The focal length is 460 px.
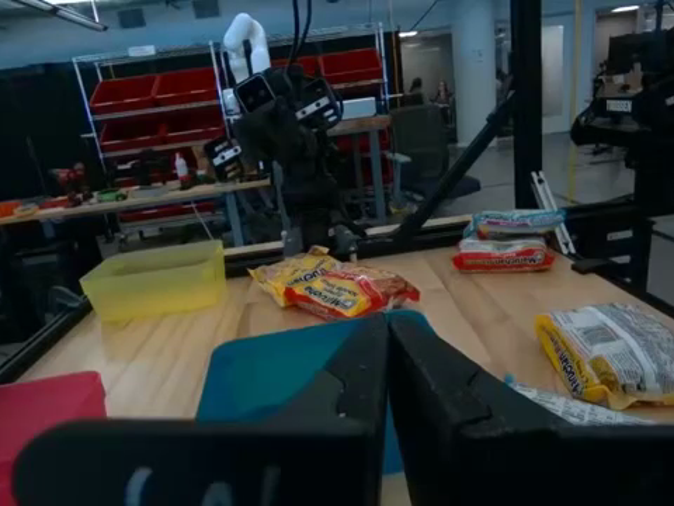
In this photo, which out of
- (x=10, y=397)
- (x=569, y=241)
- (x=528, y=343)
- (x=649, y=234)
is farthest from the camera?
(x=649, y=234)

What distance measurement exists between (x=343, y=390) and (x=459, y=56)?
15.267 feet

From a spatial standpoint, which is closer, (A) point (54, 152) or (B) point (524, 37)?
(B) point (524, 37)

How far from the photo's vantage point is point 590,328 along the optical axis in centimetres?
39.4

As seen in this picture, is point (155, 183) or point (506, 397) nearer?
point (506, 397)

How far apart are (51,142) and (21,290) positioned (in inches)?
63.50

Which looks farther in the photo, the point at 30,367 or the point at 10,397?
the point at 30,367

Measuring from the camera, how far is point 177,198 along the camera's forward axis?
2.92 meters

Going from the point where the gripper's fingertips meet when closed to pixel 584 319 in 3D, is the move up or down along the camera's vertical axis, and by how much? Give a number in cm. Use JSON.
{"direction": "down", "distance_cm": 4.1}

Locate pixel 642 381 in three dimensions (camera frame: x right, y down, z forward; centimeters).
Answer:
(23.4, 9.9, 33.7)

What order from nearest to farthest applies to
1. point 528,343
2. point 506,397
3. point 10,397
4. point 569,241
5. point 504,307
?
1. point 506,397
2. point 10,397
3. point 528,343
4. point 504,307
5. point 569,241

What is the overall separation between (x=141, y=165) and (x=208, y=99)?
0.99m

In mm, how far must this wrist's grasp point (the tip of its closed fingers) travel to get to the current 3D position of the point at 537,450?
70

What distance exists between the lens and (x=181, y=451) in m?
0.03

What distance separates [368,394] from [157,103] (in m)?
4.46

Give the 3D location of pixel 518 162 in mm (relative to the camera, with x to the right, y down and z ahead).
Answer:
(305, -151, 750)

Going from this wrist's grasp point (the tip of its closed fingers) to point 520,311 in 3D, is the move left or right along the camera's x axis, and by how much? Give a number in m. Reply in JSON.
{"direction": "right", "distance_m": 0.202}

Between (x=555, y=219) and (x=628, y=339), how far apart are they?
33.9cm

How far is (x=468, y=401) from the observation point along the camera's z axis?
6.4cm

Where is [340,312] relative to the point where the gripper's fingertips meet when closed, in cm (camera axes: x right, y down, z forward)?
(-0.9, 4.9, 42.1)

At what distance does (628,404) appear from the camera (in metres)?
0.34

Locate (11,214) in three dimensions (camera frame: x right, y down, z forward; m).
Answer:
(-2.087, -0.247, 2.969)

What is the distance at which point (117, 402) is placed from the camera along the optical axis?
45.4 cm

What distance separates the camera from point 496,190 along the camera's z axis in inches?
139.54

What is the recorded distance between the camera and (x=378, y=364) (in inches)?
3.00

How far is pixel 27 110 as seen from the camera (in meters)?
3.79

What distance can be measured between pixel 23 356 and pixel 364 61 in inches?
145.85
